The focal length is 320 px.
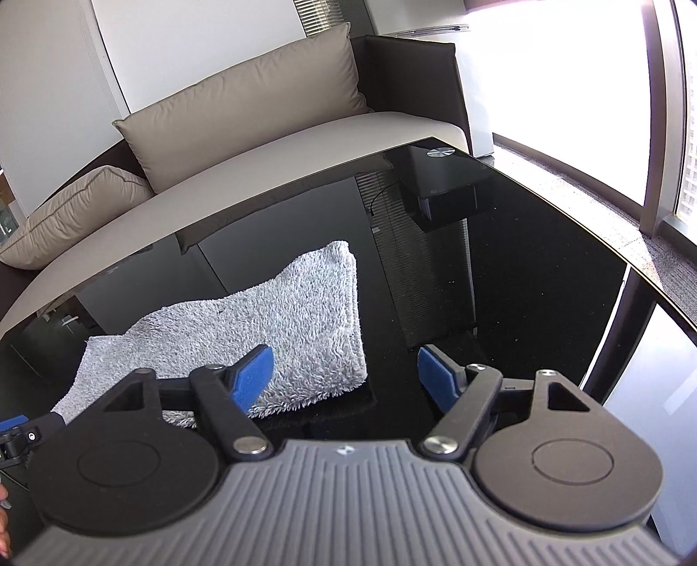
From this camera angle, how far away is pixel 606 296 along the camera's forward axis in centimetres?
15.6

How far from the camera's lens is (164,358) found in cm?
22.8

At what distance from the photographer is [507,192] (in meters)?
0.282

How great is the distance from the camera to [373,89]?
115.0 centimetres

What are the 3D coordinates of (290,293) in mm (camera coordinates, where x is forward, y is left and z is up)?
(248, 43, -13)

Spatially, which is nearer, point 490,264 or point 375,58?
point 490,264

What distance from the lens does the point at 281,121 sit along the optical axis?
1.072 meters

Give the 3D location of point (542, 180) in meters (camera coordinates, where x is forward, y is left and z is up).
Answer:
(1.199, -0.867, 0.423)

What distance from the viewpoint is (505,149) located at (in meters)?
1.532

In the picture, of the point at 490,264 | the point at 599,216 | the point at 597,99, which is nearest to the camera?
the point at 490,264

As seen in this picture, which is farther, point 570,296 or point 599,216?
point 599,216

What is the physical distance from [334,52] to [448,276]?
1.130m

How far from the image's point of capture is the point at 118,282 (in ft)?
1.377

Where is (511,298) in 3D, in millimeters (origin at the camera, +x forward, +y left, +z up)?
(185, -104, -15)

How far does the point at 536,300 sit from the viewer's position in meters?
0.177

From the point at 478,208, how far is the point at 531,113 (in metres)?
1.343

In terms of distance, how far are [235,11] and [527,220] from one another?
60.78 inches

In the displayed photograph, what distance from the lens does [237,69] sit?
980 mm

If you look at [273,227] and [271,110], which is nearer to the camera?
[273,227]

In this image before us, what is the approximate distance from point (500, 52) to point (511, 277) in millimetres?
1497

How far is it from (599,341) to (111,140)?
186.3 centimetres

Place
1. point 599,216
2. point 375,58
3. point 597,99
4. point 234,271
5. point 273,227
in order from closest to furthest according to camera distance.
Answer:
point 234,271 → point 273,227 → point 597,99 → point 599,216 → point 375,58

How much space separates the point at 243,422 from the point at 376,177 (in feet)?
1.219
